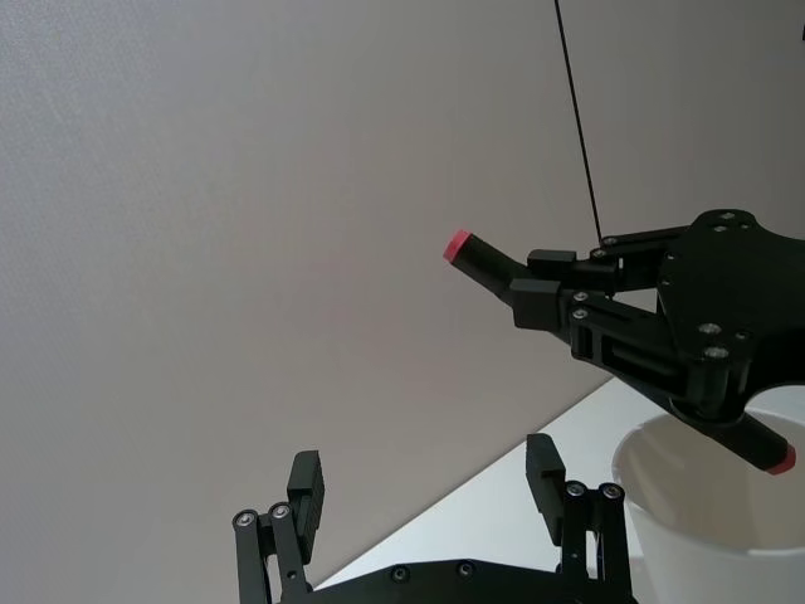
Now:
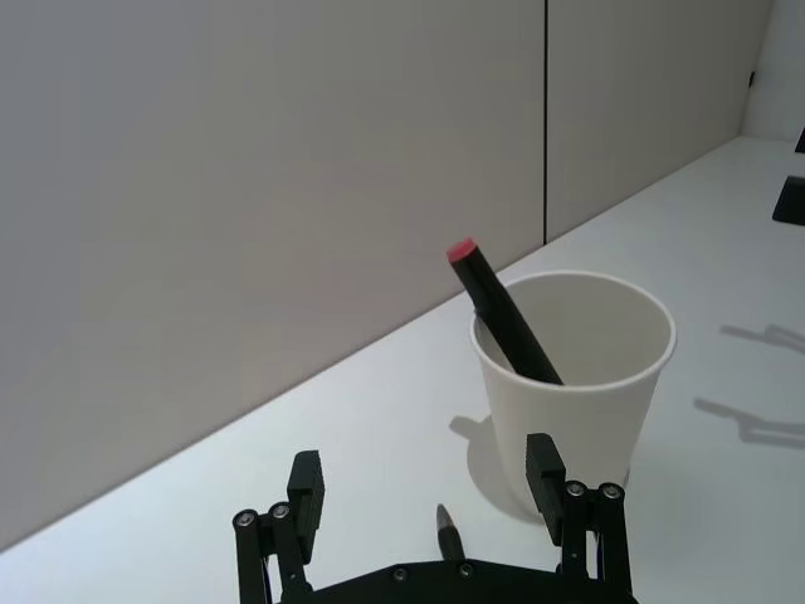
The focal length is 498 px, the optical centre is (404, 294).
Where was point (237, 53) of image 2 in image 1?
[314, 241]
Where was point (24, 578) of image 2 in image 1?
out of view
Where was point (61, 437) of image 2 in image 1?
out of view
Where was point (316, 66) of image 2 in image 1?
[382, 240]
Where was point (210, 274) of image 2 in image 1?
[297, 436]
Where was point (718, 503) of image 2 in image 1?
out of view
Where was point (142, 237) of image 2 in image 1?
[238, 407]
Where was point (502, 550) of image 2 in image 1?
out of view
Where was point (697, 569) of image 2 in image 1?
out of view
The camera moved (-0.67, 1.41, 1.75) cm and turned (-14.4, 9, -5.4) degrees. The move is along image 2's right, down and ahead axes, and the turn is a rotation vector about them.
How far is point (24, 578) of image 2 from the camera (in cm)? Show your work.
Match in image 1: out of view, so can't triangulate
Depth ≈ 27.8 cm
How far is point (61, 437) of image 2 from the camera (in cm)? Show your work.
Match in image 1: out of view, so can't triangulate
Depth ≈ 28.2 cm
